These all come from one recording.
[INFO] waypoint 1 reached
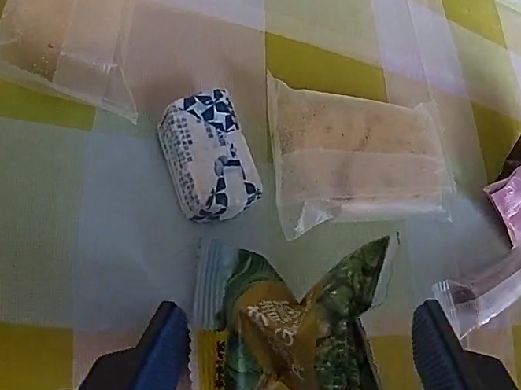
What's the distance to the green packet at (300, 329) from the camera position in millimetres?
105 mm

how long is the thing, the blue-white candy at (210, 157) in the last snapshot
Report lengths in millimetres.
37 mm

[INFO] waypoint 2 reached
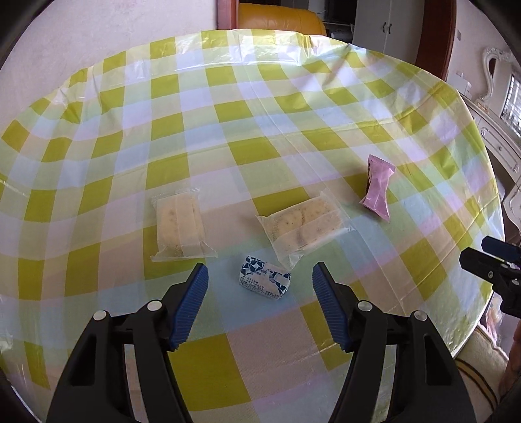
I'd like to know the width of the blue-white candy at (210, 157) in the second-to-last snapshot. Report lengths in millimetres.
23 mm

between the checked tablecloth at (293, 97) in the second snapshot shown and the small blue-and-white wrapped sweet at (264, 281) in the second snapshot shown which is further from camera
The checked tablecloth

